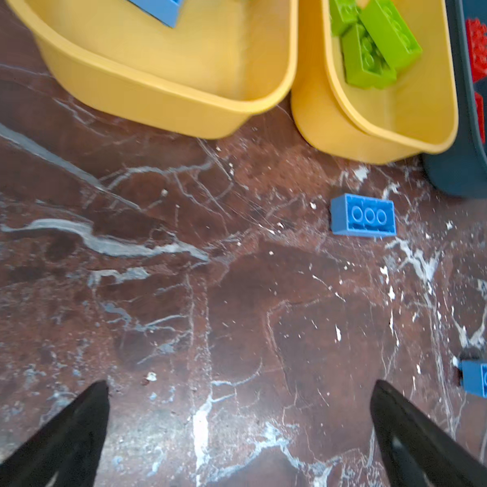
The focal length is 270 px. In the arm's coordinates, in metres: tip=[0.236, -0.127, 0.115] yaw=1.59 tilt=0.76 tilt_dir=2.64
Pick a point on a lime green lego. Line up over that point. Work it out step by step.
Lime green lego: at (382, 21)
Going straight down, the gripper lands at: (169, 346)
Offset right in the picture ≈ 0.182 m
Offset up in the picture ≈ 0.277 m
Picture right, in the arm's axes = (cos(yaw), sin(yaw)) = (cos(1.59), sin(1.59)) = (-0.019, 1.000)
Picture up, in the arm's axes = (-sin(yaw), cos(yaw)) = (-1.000, -0.019)
Move = offset right × picture right + offset up × picture up = 0.182 × (-0.019, 1.000) + 0.277 × (-1.000, -0.019) = (-0.280, 0.177) m
Goal = tip + move = (0.236, -0.127) + (-0.280, 0.177) = (-0.044, 0.050) m
Length of the move = √((-0.280)² + 0.177²) = 0.331 m
Lined up before the move (within 0.02 m)? 0.331 ≥ 0.02, so no
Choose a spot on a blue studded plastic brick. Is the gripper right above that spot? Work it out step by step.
Blue studded plastic brick: at (360, 215)
Going straight down, the gripper lands at: (169, 346)
Offset right in the picture ≈ 0.166 m
Offset up in the picture ≈ 0.100 m
Picture right, in the arm's axes = (cos(yaw), sin(yaw)) = (cos(1.59), sin(1.59)) = (-0.019, 1.000)
Picture up, in the arm's axes = (-sin(yaw), cos(yaw)) = (-1.000, -0.019)
Move = offset right × picture right + offset up × picture up = 0.166 × (-0.019, 1.000) + 0.100 × (-1.000, -0.019) = (-0.103, 0.164) m
Goal = tip + move = (0.236, -0.127) + (-0.103, 0.164) = (0.133, 0.037) m
Length of the move = √((-0.103)² + 0.164²) = 0.194 m
Lined up (within 0.02 m)? 0.194 ≥ 0.02, so no
